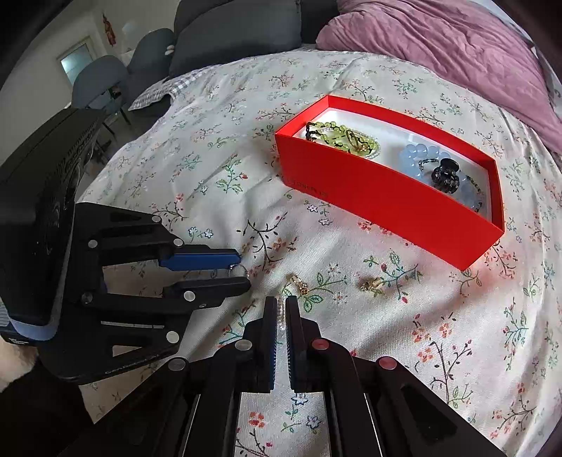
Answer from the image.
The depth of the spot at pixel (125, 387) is 11 cm.
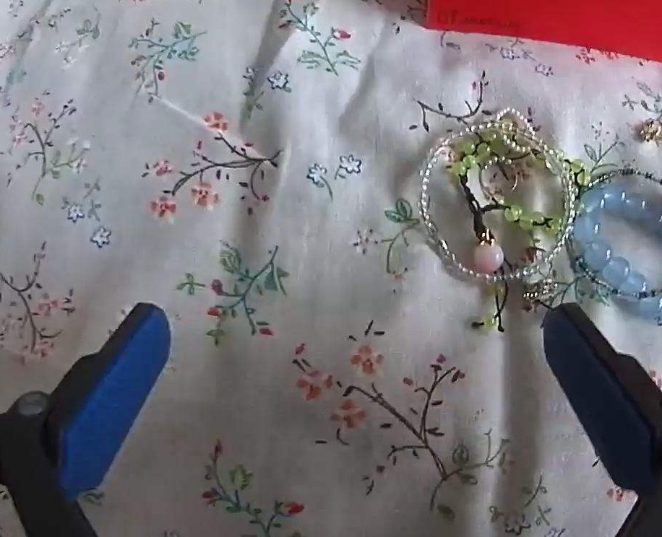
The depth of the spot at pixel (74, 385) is 7 cm.
